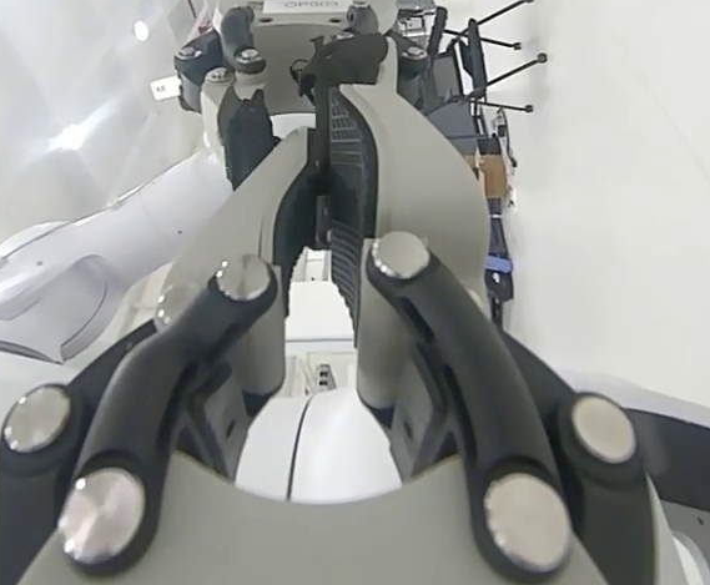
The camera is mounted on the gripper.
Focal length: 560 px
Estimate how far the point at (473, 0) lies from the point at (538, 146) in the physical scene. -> roughly 1473 millimetres
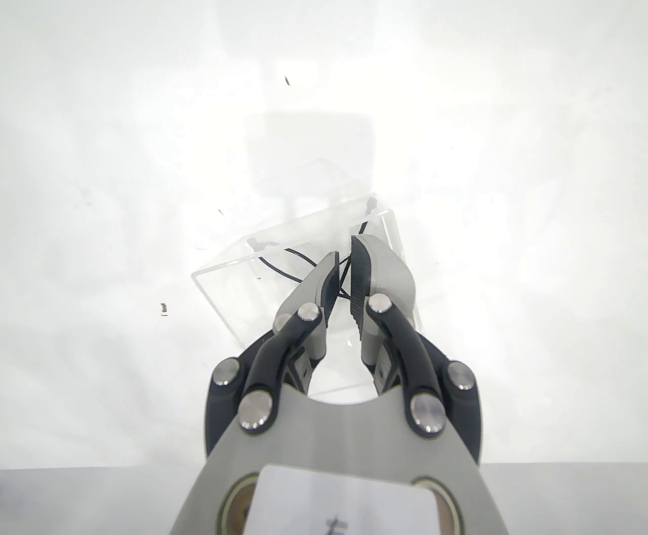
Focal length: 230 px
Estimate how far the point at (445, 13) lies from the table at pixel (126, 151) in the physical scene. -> roughly 168 millimetres
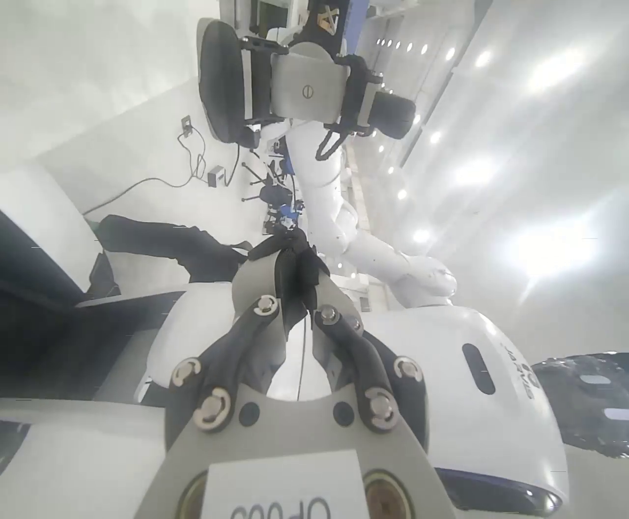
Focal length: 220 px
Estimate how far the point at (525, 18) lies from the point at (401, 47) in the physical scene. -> roughly 2557 millimetres
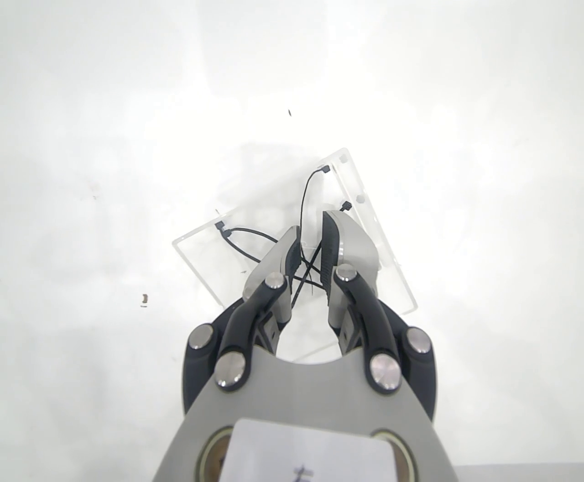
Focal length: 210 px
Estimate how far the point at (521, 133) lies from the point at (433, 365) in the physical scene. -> roughly 151 millimetres
